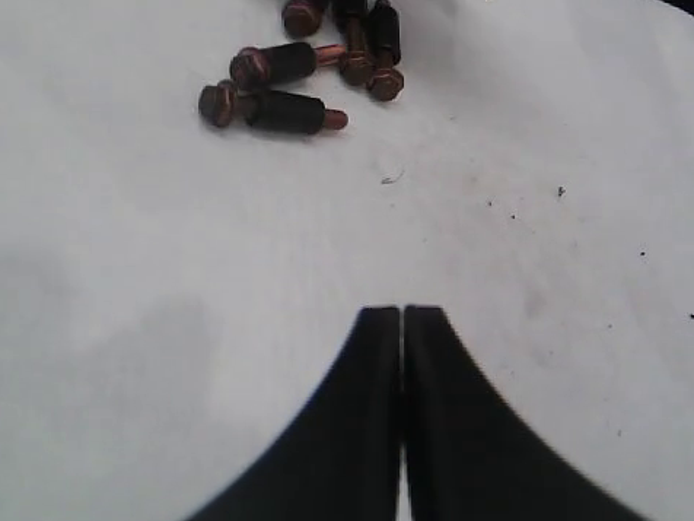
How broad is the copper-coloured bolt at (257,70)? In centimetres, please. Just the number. 1.7
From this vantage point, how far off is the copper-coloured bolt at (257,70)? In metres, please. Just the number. 0.313
